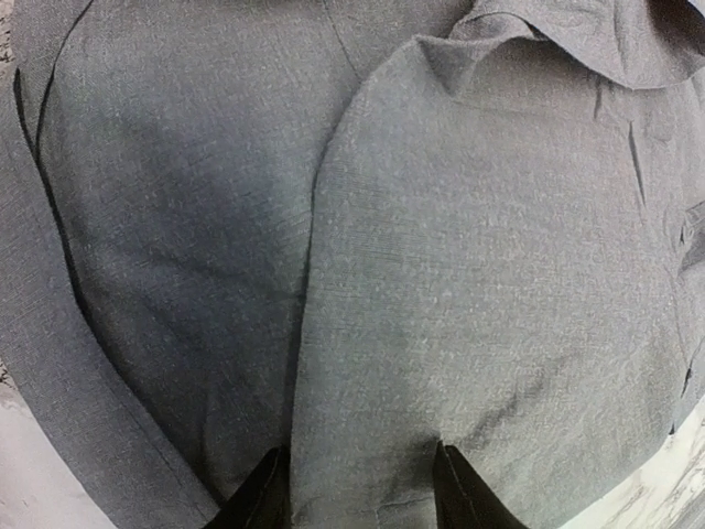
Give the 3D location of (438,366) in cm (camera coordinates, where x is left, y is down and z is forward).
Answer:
(-2.1, 2.5, 9.4)

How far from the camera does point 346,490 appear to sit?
9.3cm

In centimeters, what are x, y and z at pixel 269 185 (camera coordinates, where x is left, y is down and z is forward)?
(2.1, -2.0, 8.3)

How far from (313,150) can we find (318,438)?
73 mm

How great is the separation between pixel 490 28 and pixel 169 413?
0.12 meters

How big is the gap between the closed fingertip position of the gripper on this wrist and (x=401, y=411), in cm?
1.9

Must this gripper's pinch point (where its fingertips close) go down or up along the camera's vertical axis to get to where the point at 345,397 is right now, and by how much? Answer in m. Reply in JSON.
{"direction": "up", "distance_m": 0.021}

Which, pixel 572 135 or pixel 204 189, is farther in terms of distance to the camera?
pixel 572 135

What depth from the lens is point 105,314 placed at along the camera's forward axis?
7.5 cm

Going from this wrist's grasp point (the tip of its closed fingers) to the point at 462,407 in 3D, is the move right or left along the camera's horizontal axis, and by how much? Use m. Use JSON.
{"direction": "right", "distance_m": 0.028}

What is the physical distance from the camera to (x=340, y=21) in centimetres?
8.7

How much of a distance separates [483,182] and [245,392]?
3.33 inches

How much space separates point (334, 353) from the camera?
0.296ft

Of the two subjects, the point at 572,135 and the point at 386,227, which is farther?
the point at 572,135

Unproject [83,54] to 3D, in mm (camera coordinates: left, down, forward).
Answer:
(70, -55, 65)

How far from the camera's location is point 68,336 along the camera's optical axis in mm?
70

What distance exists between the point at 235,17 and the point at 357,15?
0.03 meters

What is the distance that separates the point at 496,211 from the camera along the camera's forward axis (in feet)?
0.32

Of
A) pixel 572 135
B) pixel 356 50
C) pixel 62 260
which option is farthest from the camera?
pixel 572 135

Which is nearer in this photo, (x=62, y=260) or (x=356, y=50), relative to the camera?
(x=62, y=260)

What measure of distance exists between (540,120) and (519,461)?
0.11 metres

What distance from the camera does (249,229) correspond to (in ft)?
0.27

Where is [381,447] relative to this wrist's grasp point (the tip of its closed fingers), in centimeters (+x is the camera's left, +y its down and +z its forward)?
(-0.5, -0.5, 0.0)

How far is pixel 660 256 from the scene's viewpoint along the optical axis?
0.12 meters

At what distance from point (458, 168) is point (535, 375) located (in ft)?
0.22

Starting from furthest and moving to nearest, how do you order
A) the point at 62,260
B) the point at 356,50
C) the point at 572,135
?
the point at 572,135, the point at 356,50, the point at 62,260

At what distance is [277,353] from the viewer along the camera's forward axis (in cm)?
8.8
